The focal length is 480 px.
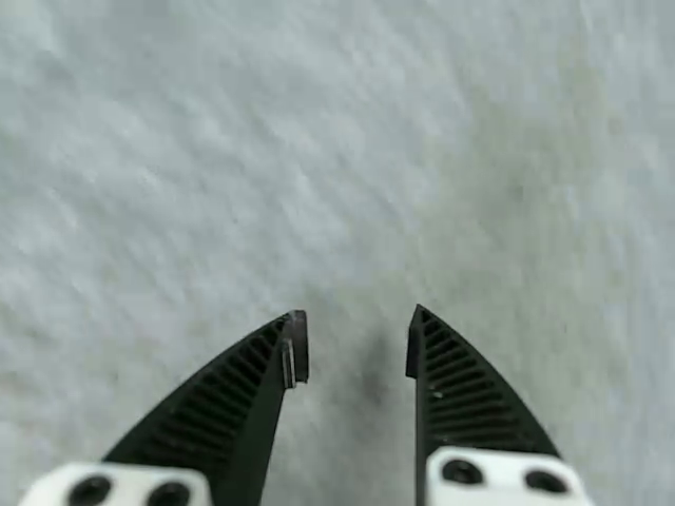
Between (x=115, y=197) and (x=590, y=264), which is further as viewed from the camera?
(x=590, y=264)

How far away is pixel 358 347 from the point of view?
0.485 feet

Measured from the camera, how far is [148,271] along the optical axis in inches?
5.03

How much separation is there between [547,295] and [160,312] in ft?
0.412

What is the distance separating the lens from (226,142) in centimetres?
13.0

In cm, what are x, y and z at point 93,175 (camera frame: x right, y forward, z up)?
(-5.9, 12.2, 1.8)

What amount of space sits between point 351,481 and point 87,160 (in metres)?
0.125

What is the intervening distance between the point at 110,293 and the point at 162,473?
0.067 m

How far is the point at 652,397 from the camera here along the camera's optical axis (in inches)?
7.12

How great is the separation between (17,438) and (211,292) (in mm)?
64

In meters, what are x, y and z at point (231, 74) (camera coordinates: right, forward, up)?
(-0.025, 0.127, 0.046)

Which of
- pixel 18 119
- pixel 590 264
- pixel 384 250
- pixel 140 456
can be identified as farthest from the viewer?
pixel 590 264

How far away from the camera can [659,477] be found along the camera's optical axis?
0.627 feet

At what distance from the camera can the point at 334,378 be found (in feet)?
0.487

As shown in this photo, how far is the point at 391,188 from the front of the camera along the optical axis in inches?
5.68

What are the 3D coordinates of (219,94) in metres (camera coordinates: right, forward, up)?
(-0.028, 0.127, 0.040)

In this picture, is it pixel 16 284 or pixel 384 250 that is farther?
pixel 384 250

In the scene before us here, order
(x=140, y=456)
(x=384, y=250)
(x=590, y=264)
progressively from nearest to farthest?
(x=140, y=456)
(x=384, y=250)
(x=590, y=264)

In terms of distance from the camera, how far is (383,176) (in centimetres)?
14.3

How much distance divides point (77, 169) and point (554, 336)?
6.20 inches

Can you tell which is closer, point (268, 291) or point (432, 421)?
point (432, 421)

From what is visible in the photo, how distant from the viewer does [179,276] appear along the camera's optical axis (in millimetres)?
130

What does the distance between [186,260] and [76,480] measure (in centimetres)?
6.6
